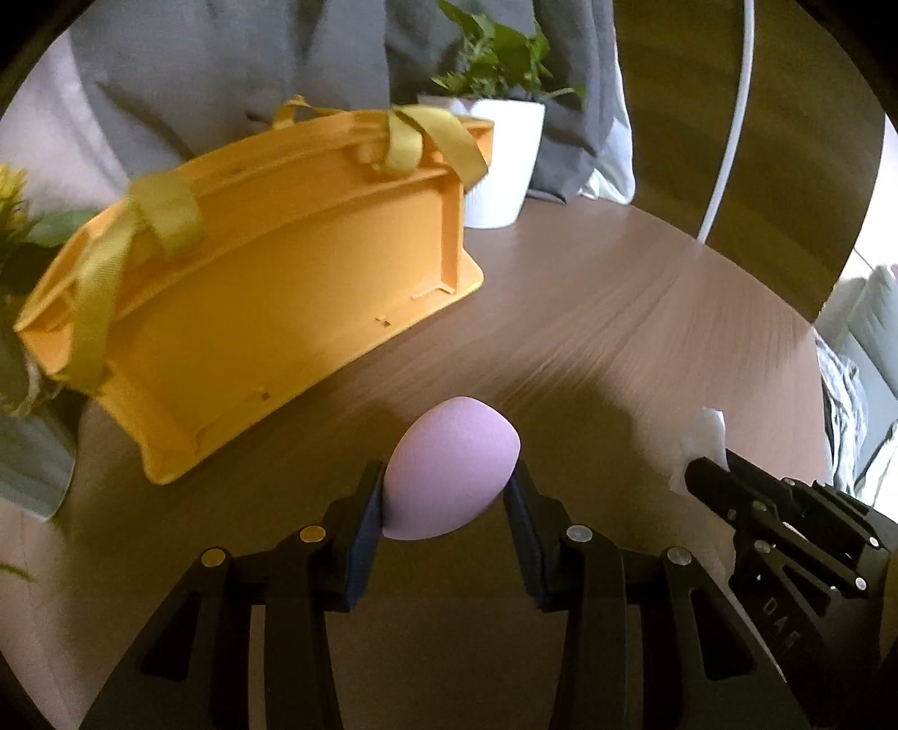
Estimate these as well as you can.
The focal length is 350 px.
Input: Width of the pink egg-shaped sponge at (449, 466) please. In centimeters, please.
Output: 3.4
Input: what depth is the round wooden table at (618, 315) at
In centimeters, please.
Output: 27.1
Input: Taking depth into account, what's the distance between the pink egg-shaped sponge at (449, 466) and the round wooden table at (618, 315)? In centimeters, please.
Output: 24.2
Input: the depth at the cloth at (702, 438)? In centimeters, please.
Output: 13.7
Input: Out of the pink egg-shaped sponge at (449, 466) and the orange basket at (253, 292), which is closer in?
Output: pink egg-shaped sponge
